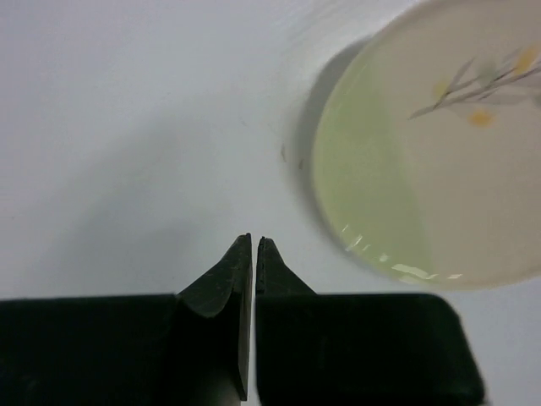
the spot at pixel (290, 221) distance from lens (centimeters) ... 27.5
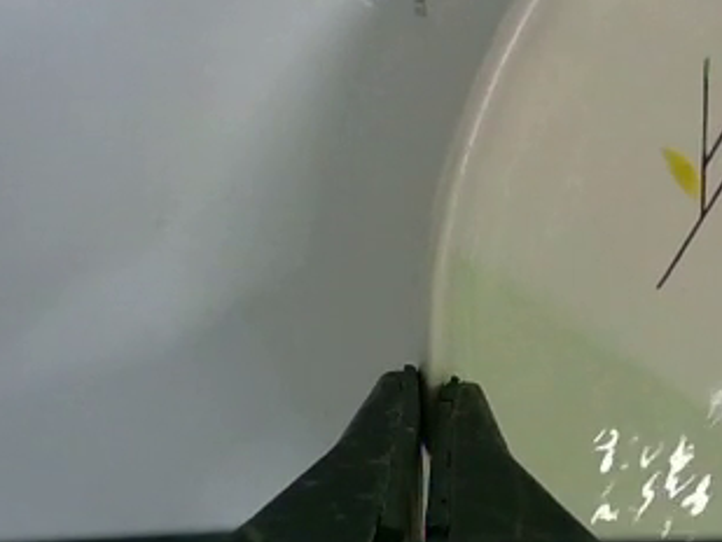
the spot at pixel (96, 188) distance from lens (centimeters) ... 21.0
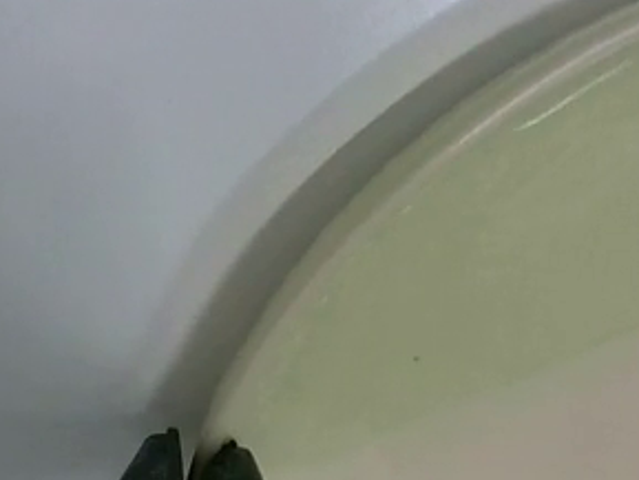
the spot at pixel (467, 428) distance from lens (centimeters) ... 16.2
